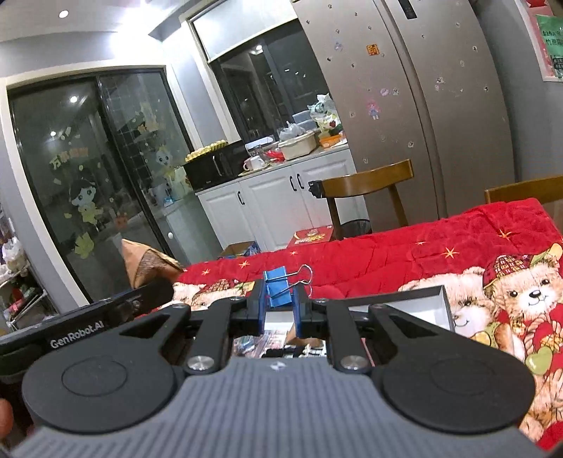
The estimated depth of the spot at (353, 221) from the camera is 1.77 m.
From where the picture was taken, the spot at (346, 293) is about 0.41 m away.
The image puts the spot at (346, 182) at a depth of 1.04 m.
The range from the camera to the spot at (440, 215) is 1.24 m.
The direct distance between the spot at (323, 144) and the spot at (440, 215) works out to 0.96 m.
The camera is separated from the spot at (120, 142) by 1.70 m.
